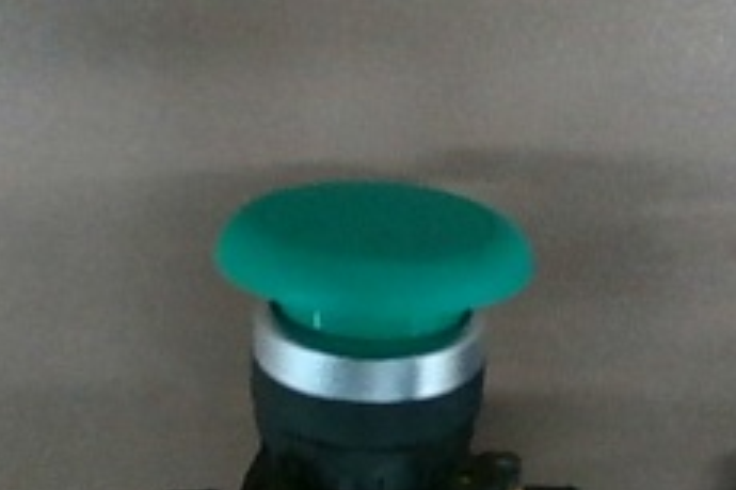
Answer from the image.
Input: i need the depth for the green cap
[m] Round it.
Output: 0.15 metres
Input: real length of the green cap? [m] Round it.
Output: 0.04 metres
